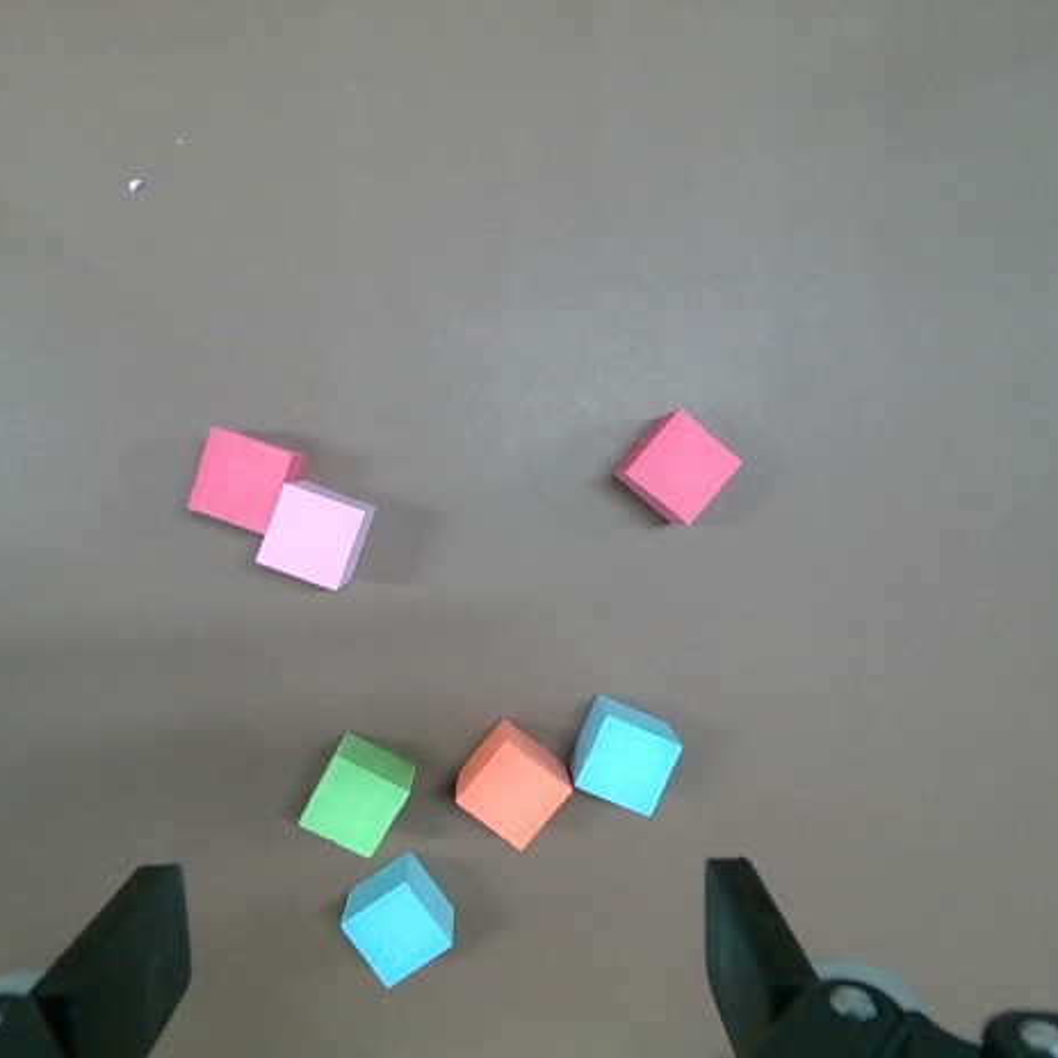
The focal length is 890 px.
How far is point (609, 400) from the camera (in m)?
0.666
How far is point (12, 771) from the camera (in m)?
0.682
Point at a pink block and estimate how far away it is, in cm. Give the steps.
Position in the image: (676, 468)
Opposite edges: (644, 437), (713, 497)
Span in pixels = √((713 - 644)² + (497 - 437)²) = 91 px
Physical span ≈ 6.4 cm
Depth = focal length × physical span / span in pixels = 890 × 6.4 / 91 = 62.6 cm
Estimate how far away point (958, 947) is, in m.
0.712
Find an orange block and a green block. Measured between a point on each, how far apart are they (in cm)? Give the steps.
Orange block: at (514, 785), depth ≈ 63.4 cm
Green block: at (361, 792), depth ≈ 63.1 cm
Gap across the image ≈ 10.9 cm
Depth gap = 63.4 - 63.1 = 0.3 cm
Distance = √(gap across the image² + depth gap²) = √(10.9² + 0.3²) = 10.9 cm
